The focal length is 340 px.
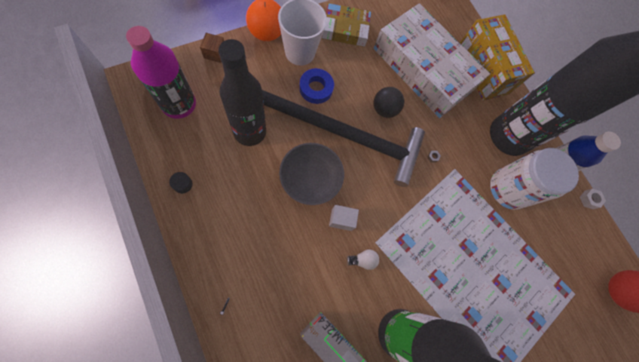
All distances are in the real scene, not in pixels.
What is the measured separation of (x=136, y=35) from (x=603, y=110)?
648 mm

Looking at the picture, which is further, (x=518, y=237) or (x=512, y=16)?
(x=512, y=16)

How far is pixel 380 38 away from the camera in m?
0.66

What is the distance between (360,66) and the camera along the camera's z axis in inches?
27.03

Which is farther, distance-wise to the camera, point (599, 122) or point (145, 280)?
point (599, 122)

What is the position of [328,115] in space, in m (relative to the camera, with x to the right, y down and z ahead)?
(0.016, -0.123, 0.650)

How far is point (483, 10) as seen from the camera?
156.4 cm

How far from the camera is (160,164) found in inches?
23.33

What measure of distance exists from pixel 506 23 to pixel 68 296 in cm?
138.7

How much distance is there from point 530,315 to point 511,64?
443 millimetres

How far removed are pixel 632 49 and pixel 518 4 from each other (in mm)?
1453

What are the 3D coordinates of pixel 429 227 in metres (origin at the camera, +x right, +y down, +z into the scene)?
(0.195, 0.082, 0.611)

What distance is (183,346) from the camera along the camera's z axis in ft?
1.48

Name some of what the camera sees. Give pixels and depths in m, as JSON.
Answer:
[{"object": "cube", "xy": [211, 47], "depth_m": 0.627}, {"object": "bulb", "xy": [364, 259], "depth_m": 0.556}, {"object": "jar", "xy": [534, 179], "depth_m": 0.533}, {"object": "box", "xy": [347, 25], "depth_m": 0.678}]

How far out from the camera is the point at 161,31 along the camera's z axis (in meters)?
1.37

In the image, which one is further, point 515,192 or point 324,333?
point 515,192

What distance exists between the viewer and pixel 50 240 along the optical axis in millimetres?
1121

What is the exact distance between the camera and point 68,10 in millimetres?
1354
